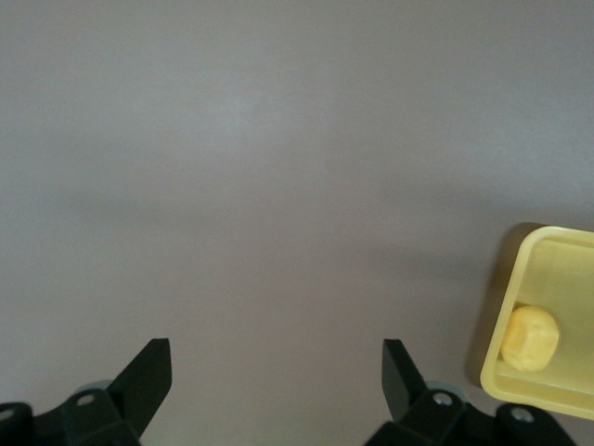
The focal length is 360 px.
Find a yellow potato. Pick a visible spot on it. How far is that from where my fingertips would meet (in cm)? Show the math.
Where the fingertips would meet: pixel (277, 363), depth ≈ 16.4 cm
Yellow potato: pixel (531, 338), depth ≈ 47.5 cm
Ahead = object depth - fingertip depth = 47.5 - 16.4 = 31.1 cm
Right of the fingertips ≈ 31.9 cm
Down from the fingertips ≈ 8.6 cm
Distance = √(ahead² + right² + down²) = √(31.1² + 31.9² + 8.6²) = 45.4 cm
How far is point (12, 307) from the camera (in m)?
0.649
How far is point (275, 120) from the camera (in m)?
0.508
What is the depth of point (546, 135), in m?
0.458
